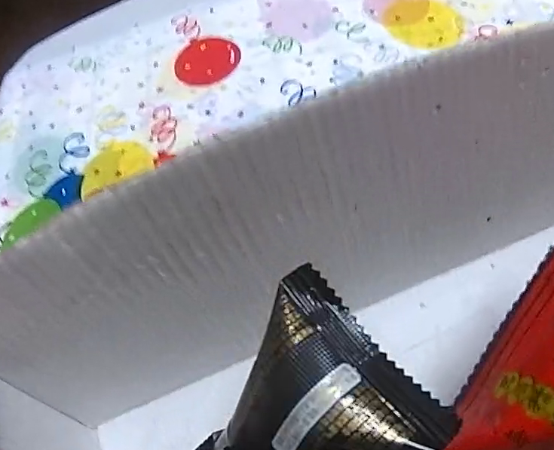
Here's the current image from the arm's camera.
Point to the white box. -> 231,228
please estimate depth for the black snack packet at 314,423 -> about 12.1 centimeters
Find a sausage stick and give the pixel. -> No sausage stick in view, so I can't say.
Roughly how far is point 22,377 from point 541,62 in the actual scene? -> about 18.8 centimeters
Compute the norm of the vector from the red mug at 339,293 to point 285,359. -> I can't find the red mug in this picture.
